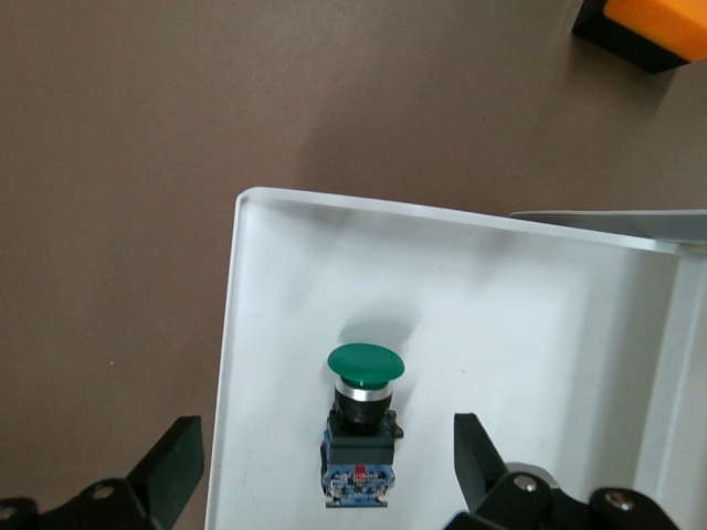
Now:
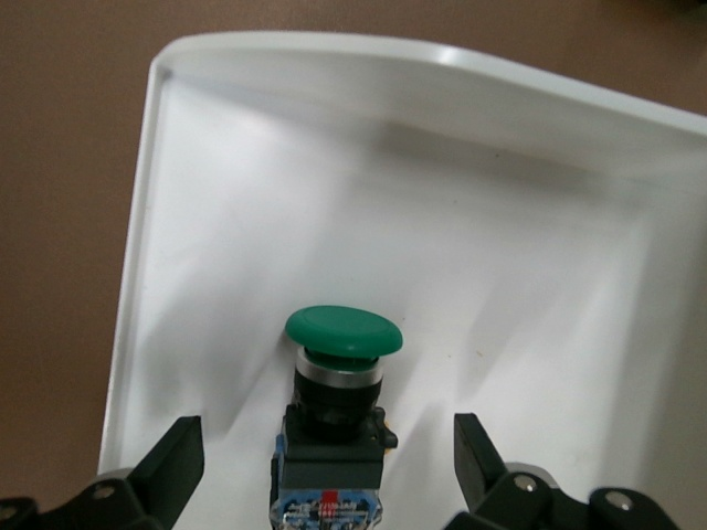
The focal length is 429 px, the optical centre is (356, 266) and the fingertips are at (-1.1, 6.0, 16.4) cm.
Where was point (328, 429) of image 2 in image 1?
[358, 426]
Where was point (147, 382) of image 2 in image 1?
[240, 396]
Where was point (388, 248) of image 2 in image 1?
[396, 303]
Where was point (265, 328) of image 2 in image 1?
[315, 359]
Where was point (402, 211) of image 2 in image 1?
[405, 277]
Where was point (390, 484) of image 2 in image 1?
[401, 461]
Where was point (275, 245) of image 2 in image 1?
[320, 305]
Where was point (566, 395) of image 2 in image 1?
[529, 400]
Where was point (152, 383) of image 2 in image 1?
[243, 397]
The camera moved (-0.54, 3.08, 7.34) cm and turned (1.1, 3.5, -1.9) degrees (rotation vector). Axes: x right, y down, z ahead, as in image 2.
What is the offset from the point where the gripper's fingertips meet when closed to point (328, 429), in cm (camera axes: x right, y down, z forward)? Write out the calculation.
Match in image 1: (358, 426)
Lens distortion: small
Without the rotation = (358, 426) rotated by (-1.1, -3.5, 1.9) degrees = (326, 435)
Shift in y = 435 − 429 = 6 px, too small to triangulate
Depth by eye ≈ 13.6 cm
Right of the camera = (x − centre x) × depth ÷ focal length = (328 − 356) × 13.6 ÷ 429 = -0.9 cm
Down from the camera = (y − centre y) × depth ÷ focal length = (429 − 266) × 13.6 ÷ 429 = 5.2 cm
Offset = (right, down, depth) − fingertips = (-0.9, 5.2, 13.6) − (-1.1, 6.0, 16.4) = (0.2, -0.8, -2.8) cm
Between the fingers? maybe
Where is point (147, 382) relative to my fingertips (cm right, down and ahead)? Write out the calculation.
Match in image 1: (240, 396)
Lens distortion: small
Without the rotation = (240, 396) rotated by (-1.1, -3.5, 1.9) degrees = (206, 403)
Shift in x = 206 − 147 = 59 px
Pixels from centre = 206 − 356 = -150 px
Depth = (focal length × move right − pixels from centre × move ahead) ÷ shift = (429 × (-0.54) − (-150) × 7.34) ÷ 59 = (-231.66 − (-1101)) ÷ 59 = 869.34 ÷ 59 = 14.7 cm
Right of the camera = (x − centre x) × depth ÷ focal length = (147 − 356) × 14.7 ÷ 429 = -7.2 cm
Down from the camera = (y − centre y) × depth ÷ focal length = (382 − 266) × 14.7 ÷ 429 = 4.0 cm
Offset = (right, down, depth) − fingertips = (-7.2, 4.0, 14.7) − (-1.1, 6.0, 16.4) = (-6.1, -2.0, -1.7) cm
Between the fingers? no
